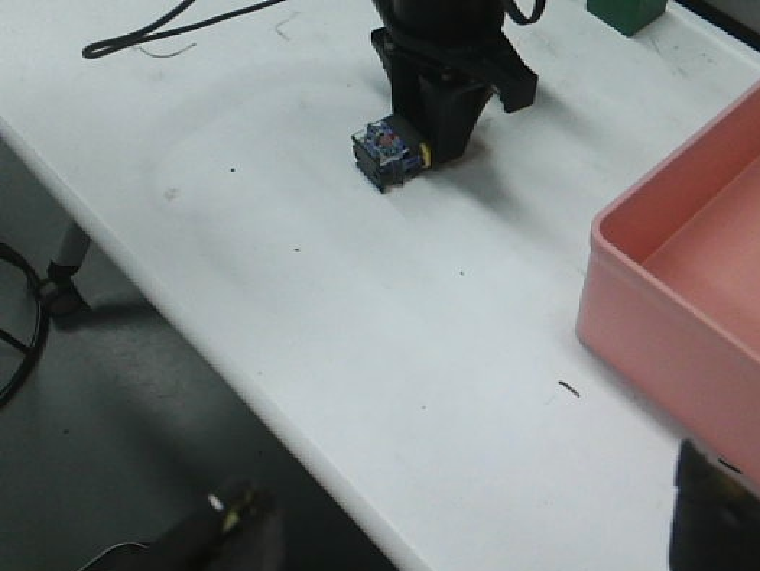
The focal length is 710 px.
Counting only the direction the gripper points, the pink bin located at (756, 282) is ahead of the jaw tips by thirty-four centimetres.
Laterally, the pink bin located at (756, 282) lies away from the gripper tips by nineteen centimetres right.
